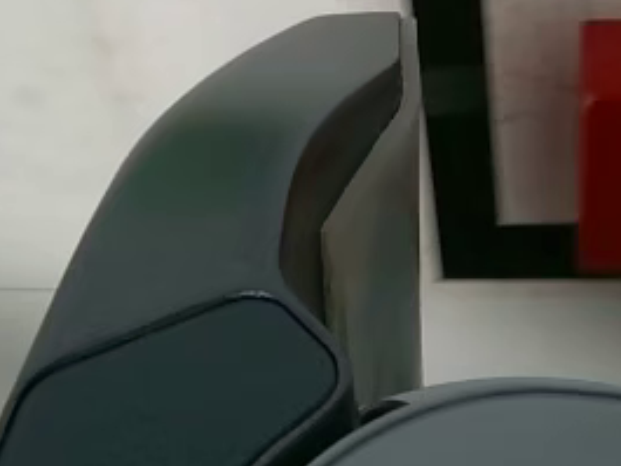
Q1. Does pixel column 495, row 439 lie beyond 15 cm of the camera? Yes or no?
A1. No

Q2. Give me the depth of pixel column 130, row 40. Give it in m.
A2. Approximately 0.224 m.

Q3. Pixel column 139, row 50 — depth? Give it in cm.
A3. 22.5 cm, roughly.

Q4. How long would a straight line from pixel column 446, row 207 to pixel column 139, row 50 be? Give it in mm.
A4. It's about 86 mm.

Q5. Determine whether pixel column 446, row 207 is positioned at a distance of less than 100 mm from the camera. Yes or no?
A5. No

